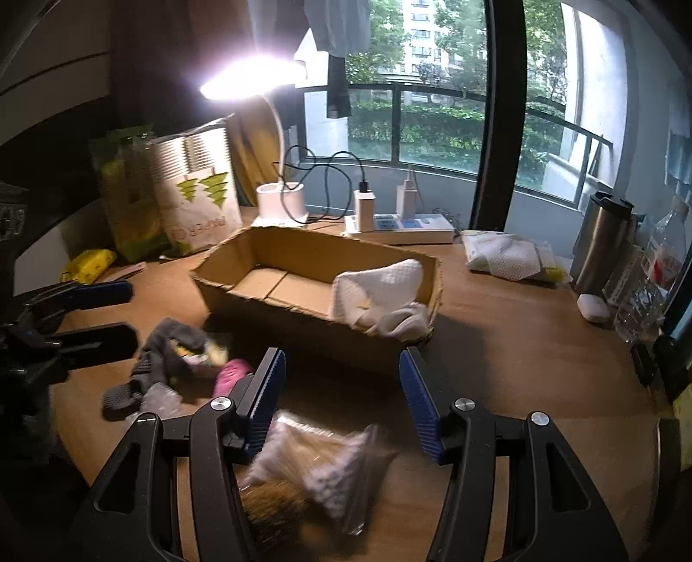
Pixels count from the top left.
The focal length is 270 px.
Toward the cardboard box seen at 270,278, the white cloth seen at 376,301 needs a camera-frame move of 125 mm left, 21 mm up and 156 mm forward.
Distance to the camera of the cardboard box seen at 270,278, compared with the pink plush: farther.
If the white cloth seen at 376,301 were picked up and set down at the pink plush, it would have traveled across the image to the left.
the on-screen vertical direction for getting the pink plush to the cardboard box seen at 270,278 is up
